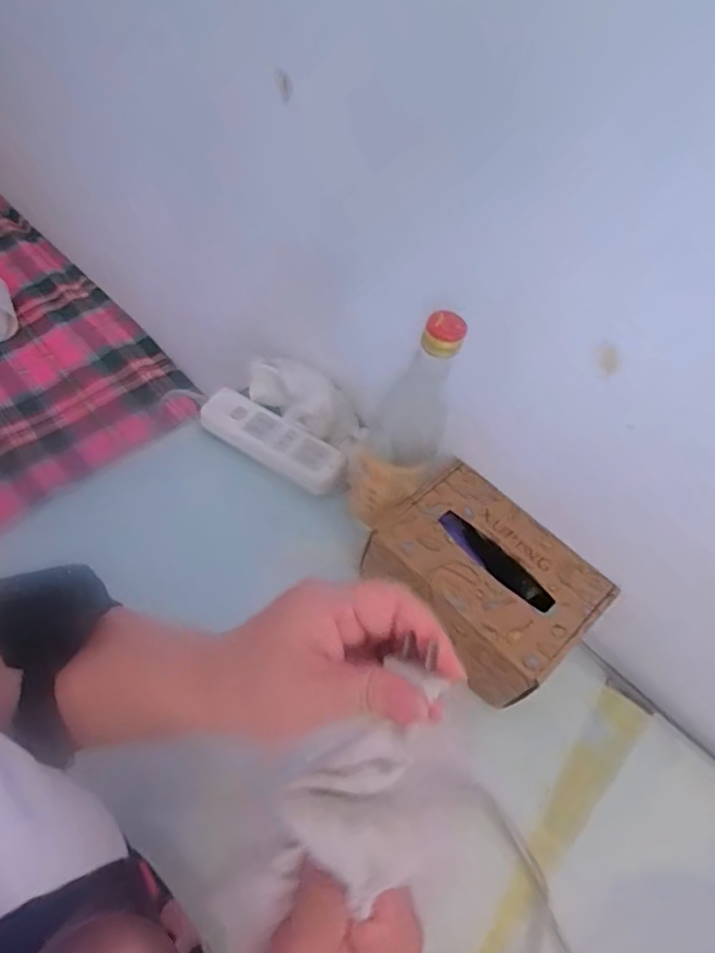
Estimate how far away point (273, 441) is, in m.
0.636
